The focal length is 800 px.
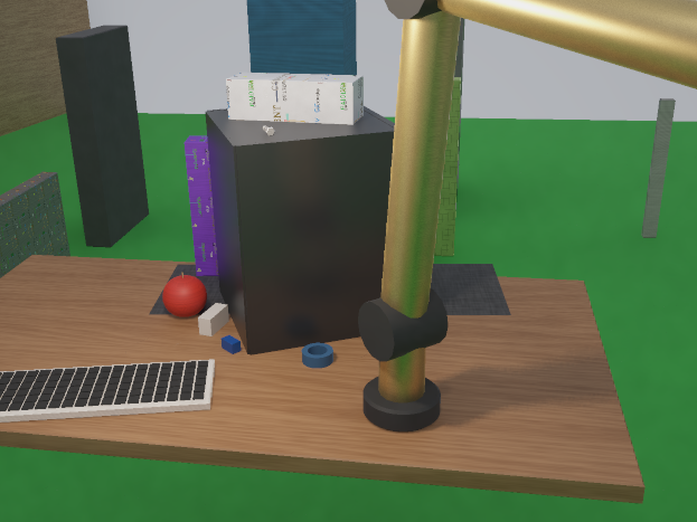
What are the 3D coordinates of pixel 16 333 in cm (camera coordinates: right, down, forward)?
(-58.9, 12.9, 140.7)

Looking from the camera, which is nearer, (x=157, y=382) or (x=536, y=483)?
(x=536, y=483)

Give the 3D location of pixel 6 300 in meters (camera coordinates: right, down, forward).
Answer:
(-0.664, 0.076, 1.537)

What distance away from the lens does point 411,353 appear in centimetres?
109.6

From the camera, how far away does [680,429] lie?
2.21 m

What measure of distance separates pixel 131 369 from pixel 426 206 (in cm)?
56.2

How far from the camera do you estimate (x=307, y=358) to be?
128.2cm

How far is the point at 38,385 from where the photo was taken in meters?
1.21

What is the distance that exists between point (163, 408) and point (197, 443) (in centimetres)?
9.7

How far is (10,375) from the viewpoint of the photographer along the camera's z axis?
48.86 inches

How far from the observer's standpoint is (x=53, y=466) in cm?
207.8

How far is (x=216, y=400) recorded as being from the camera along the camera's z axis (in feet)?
3.93

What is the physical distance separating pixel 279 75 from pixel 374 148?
0.23m

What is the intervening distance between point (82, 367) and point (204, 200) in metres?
0.44

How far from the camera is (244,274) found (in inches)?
50.01

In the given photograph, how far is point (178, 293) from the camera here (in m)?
1.42

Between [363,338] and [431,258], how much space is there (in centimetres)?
16.0

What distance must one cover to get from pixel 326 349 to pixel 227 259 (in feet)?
0.81

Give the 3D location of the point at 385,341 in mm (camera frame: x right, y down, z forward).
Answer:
(49, 108, 1073)

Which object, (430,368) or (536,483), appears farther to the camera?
(430,368)
